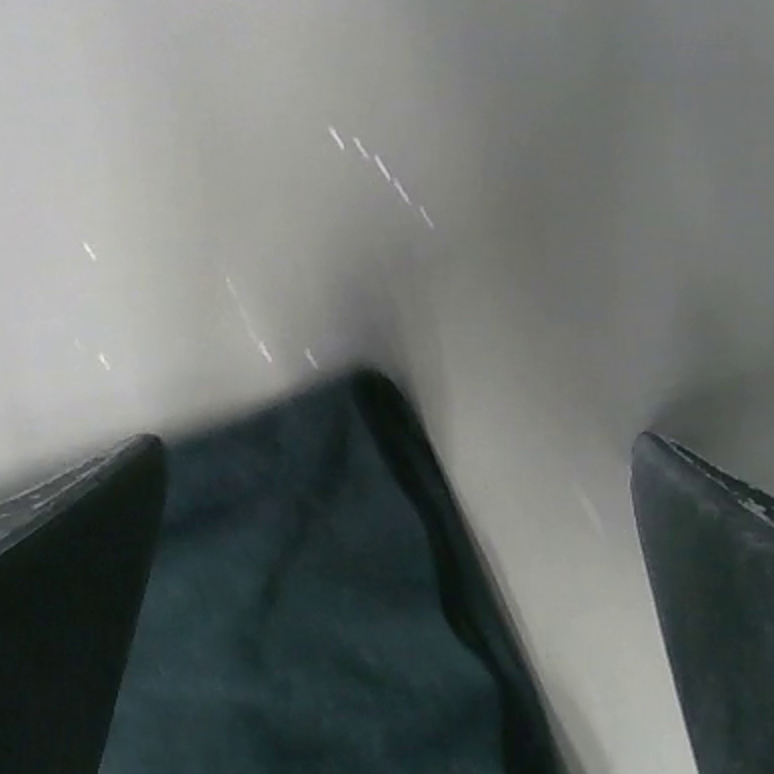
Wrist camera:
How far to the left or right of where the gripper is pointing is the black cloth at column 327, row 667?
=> 1.8 centimetres to the left
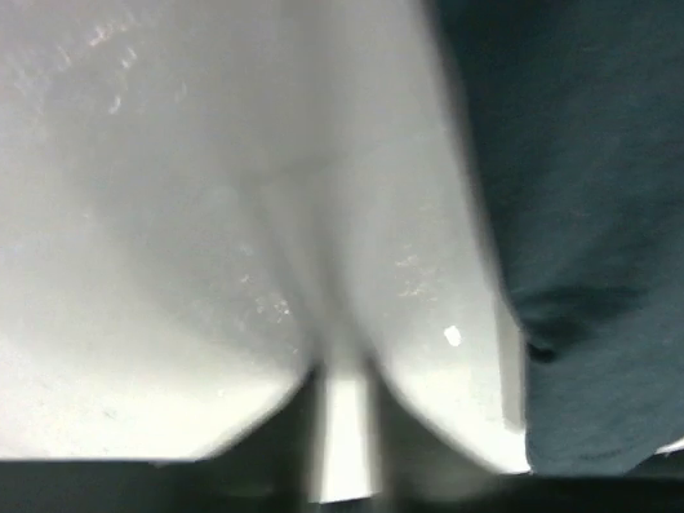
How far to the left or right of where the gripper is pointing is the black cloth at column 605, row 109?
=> 4.2 centimetres to the right
